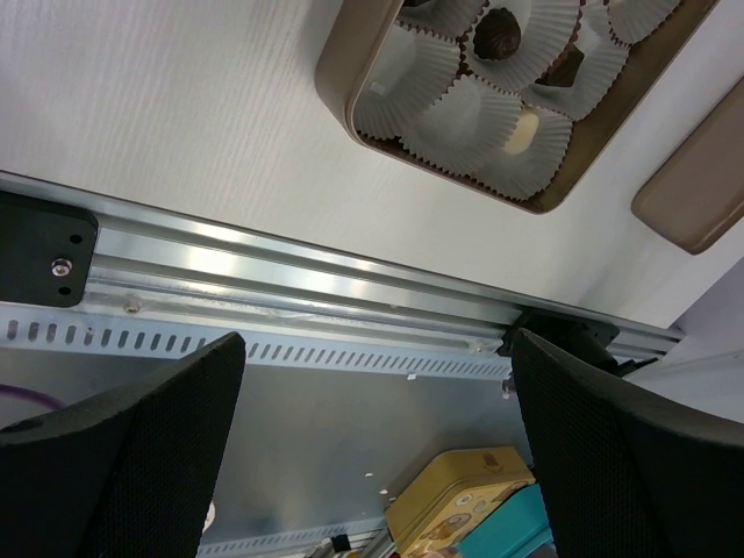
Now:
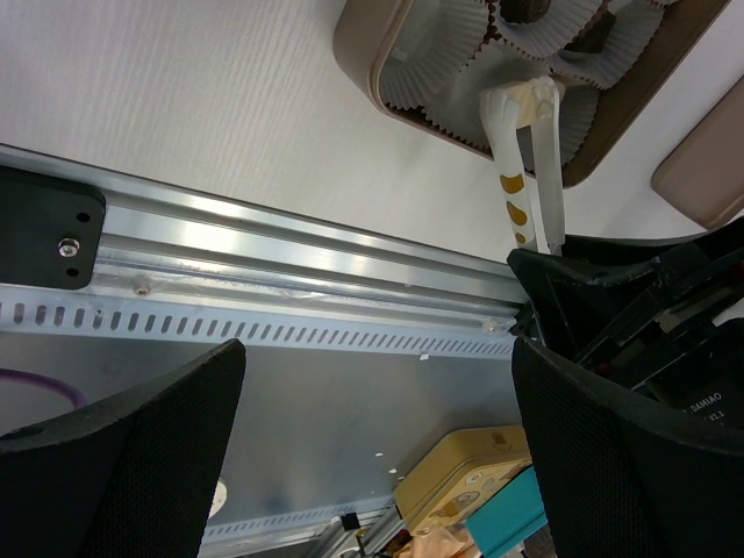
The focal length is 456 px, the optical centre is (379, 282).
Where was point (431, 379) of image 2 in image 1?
[420, 399]
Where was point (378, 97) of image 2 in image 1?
[352, 127]
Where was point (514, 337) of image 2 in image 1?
[502, 356]
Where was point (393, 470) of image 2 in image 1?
[384, 491]
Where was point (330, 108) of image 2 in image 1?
[313, 138]
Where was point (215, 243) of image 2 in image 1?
[203, 264]
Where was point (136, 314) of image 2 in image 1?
[126, 331]
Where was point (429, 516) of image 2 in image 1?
[420, 538]
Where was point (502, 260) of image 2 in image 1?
[487, 283]
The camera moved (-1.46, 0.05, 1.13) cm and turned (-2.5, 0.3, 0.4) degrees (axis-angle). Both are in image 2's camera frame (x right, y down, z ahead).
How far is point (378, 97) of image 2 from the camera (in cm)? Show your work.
In image 1: (352, 127)
Lens distortion: small
With the camera's turn undone = (352, 127) rotated by (2.5, -0.3, -0.4) degrees = (348, 105)
Disparity in x = 348 - 378 = -30 px
Pixels from centre = 348 - 379 = -31 px
Depth = (focal length × move right - pixels from centre × move ahead) / disparity = (456 × (-1.46) - (-31) × 1.13) / (-30) = (-665.76 - (-35.03)) / (-30) = -630.73 / (-30) = 21.0 cm
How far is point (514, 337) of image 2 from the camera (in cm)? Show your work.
In image 1: (502, 356)
Lens distortion: small
With the camera's turn undone = (502, 356) rotated by (2.5, -0.3, -0.4) degrees = (499, 335)
Disparity in x = 499 - 514 = -15 px
Pixels from centre = 499 - 379 = 120 px
Depth = (focal length × move right - pixels from centre × move ahead) / disparity = (456 × (-1.46) - 120 × 1.13) / (-15) = (-665.76 - 135.6) / (-15) = -801.36 / (-15) = 53.4 cm
